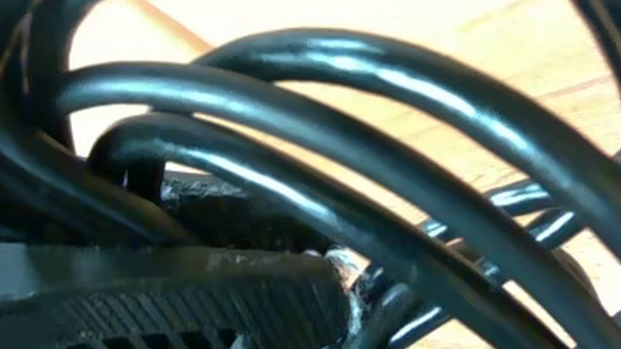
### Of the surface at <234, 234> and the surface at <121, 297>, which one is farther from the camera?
surface at <234, 234>

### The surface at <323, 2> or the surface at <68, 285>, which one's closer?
surface at <68, 285>

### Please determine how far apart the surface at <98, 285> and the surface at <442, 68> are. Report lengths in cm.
4.5

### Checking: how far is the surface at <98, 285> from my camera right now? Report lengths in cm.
6.4

